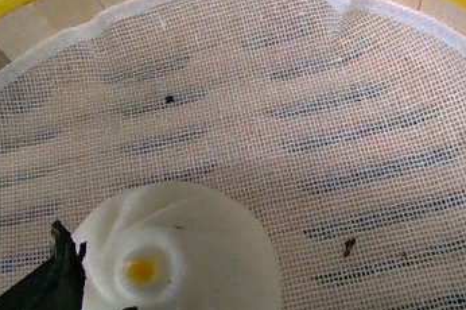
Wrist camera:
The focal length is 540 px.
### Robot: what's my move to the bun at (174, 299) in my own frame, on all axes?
2.5 centimeters to the left, 1.3 centimeters down and 0.5 centimeters forward, relative to the hand.

